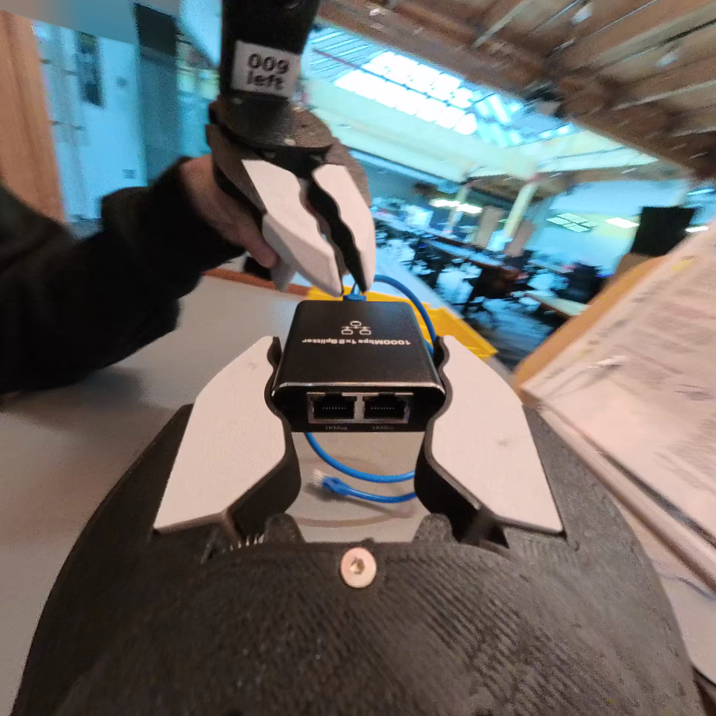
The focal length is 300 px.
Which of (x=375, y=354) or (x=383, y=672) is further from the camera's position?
(x=375, y=354)

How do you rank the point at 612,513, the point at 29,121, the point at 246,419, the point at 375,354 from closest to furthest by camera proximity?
the point at 612,513
the point at 246,419
the point at 375,354
the point at 29,121

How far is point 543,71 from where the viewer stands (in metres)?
4.319

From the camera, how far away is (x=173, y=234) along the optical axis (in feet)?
0.792

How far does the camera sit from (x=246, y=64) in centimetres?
17.4

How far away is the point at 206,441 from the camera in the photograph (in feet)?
0.252

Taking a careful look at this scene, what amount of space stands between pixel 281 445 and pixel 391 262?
1.585 metres

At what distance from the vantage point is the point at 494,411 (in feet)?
0.286

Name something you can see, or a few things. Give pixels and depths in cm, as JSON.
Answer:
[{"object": "black switch", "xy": [358, 362], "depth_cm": 10.2}]

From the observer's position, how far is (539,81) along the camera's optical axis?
14.322 ft

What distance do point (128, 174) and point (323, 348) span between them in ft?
19.101

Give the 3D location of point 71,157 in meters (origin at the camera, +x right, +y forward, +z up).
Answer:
(-3.085, 3.226, 2.152)

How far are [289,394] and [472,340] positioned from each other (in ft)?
1.609

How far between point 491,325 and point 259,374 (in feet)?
14.038

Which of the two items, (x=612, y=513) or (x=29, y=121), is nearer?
(x=612, y=513)

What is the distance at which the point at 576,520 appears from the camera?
0.061 m

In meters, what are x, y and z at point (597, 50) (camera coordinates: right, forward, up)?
(2.856, 3.596, 3.669)

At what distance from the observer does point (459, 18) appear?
387.1 cm
